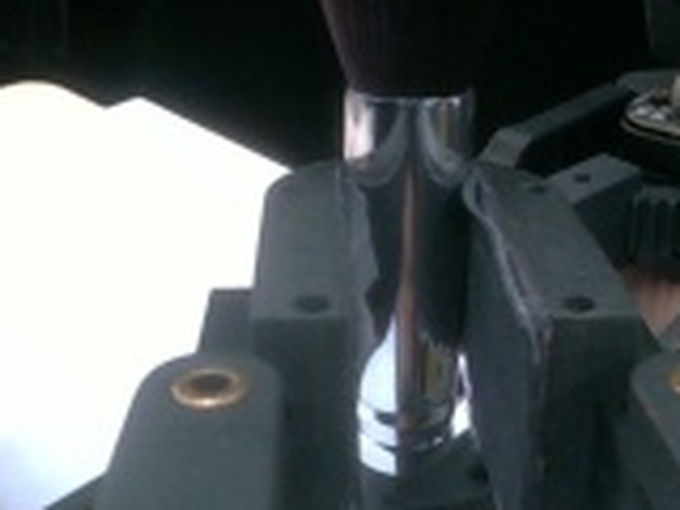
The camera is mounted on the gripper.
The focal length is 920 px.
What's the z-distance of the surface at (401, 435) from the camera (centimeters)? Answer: 9.4 centimeters
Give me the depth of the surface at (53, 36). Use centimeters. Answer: 150.7 centimeters
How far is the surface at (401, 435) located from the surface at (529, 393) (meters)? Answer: 0.023 meters
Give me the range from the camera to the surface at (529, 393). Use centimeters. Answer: 7.5 centimeters
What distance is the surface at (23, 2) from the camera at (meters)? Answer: 1.443 meters
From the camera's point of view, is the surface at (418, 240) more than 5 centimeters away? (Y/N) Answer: Y
